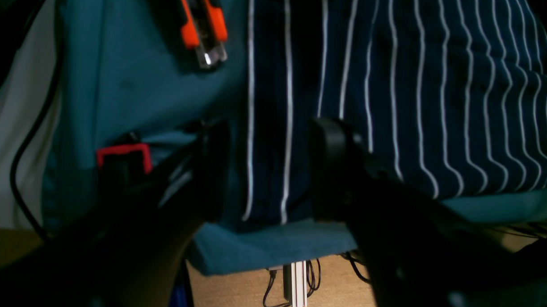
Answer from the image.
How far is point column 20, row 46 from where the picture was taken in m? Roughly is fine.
Estimated at 0.15 meters.
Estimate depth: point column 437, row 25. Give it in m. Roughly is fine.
Looks like 0.23 meters.
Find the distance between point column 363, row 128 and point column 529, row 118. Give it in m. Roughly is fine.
About 0.20 meters apart.
